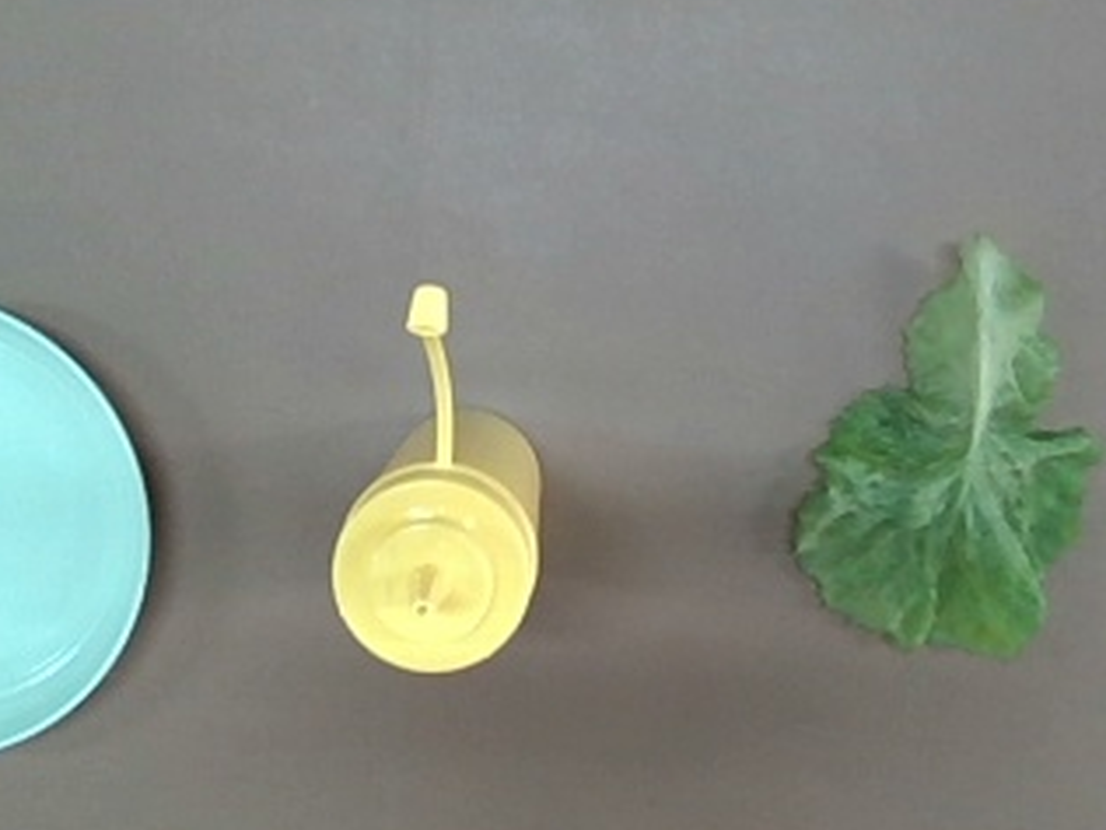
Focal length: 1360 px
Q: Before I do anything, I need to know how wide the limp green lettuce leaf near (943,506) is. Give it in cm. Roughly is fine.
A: Around 10 centimetres across.
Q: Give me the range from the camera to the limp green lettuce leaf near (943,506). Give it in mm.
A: I'd say 556 millimetres.
